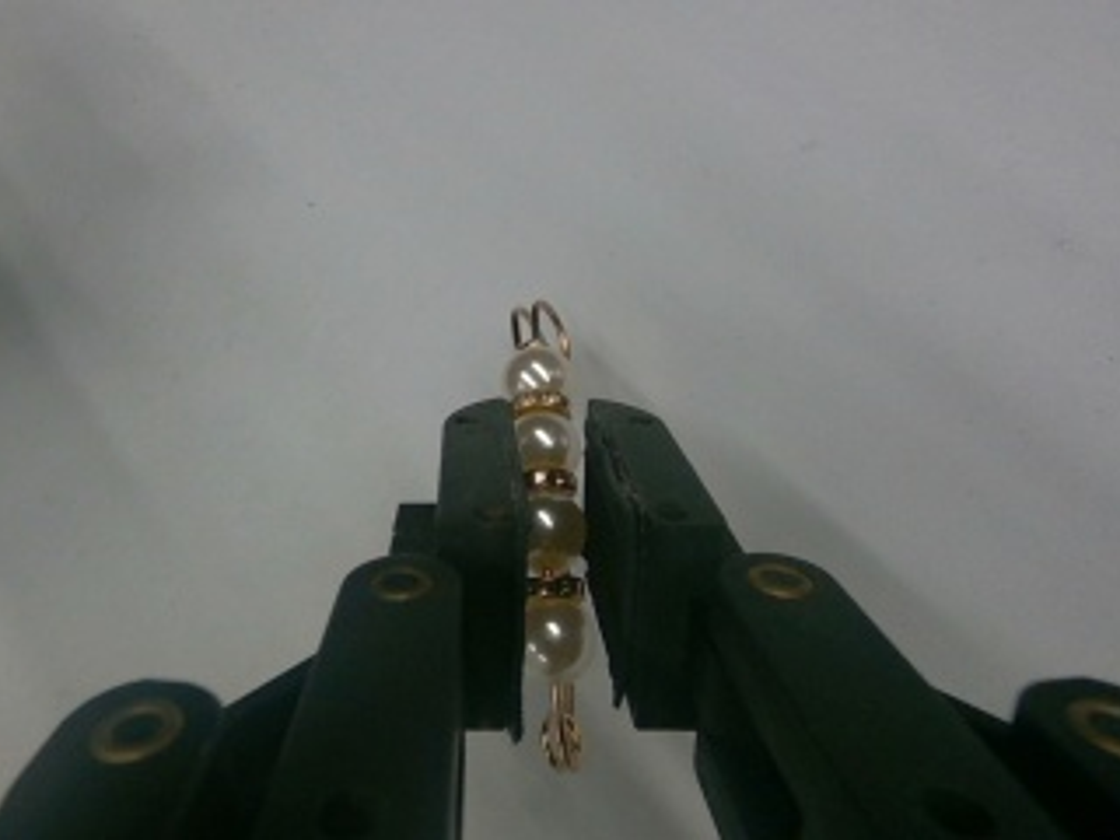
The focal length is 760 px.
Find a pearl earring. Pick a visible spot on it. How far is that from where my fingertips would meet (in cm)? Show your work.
Where the fingertips would meet: at (542, 463), depth: about 11.2 cm
Pearl earring: at (558, 614), depth: about 9.1 cm
Ahead = object depth - fingertip depth = 9.1 - 11.2 = -2.1 cm
Right of the fingertips: about 0.0 cm
Down from the fingertips: about 1.7 cm
Distance = sqrt(ahead^2 + right^2 + down^2) = sqrt((-2.1)^2 + 0.0^2 + 1.7^2) = 2.7 cm
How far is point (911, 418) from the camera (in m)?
0.129
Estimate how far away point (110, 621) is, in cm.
15.6
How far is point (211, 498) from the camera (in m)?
0.159
